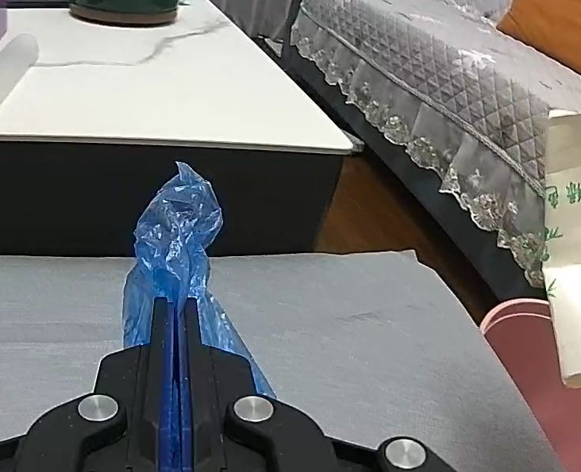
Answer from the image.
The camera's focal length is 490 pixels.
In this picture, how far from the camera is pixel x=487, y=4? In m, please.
1.56m
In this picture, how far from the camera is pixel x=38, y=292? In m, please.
0.29m
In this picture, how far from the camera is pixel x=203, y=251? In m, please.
0.13m
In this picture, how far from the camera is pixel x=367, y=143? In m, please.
1.29m
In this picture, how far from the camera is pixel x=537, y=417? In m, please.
0.54m
